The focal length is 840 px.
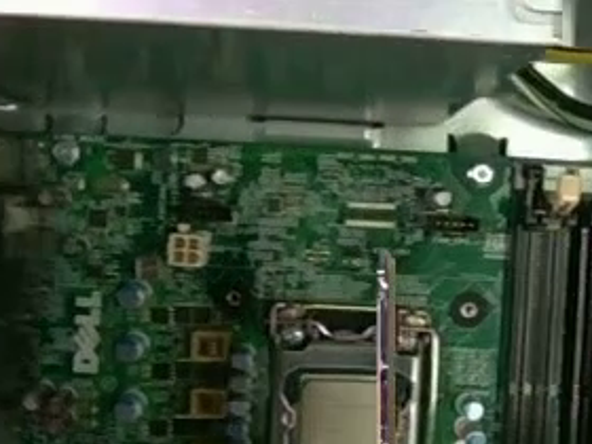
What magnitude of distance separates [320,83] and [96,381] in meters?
0.14

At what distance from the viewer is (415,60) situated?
0.15 m

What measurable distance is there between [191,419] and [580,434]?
124mm

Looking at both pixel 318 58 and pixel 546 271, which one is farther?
pixel 546 271

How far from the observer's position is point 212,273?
27.0 cm

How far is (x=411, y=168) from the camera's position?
0.875ft

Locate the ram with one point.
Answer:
(387, 341)

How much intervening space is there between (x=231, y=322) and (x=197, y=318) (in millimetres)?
11

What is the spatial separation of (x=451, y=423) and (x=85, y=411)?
11.8 centimetres

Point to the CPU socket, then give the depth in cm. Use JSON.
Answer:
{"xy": [333, 426], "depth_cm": 26.3}

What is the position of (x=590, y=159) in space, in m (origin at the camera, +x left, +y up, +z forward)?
(-0.097, 0.021, 0.272)

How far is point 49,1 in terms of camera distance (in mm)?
126

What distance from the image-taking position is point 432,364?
263 mm

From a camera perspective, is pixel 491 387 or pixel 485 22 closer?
pixel 485 22

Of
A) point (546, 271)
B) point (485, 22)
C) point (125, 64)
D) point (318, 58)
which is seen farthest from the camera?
point (546, 271)

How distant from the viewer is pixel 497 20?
0.406 feet

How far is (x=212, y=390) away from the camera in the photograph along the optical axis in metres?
0.27

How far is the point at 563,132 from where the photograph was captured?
27.2 centimetres

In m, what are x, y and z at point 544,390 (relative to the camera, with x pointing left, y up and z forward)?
(-0.079, -0.053, 0.261)
